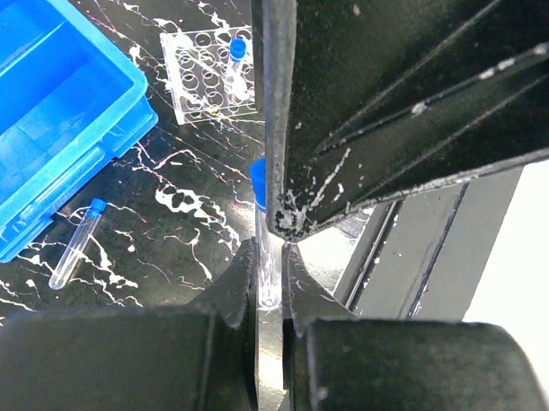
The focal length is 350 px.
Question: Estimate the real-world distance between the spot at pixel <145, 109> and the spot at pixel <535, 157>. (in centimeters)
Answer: 29.5 cm.

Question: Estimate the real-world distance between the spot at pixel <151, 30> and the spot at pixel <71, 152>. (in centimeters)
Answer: 17.1 cm.

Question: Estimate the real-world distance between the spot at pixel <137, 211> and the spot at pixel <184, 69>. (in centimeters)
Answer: 14.8 cm.

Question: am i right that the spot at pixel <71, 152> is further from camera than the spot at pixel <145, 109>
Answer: Nope.

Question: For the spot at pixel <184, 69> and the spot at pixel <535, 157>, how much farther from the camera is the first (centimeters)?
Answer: 28.3 cm.

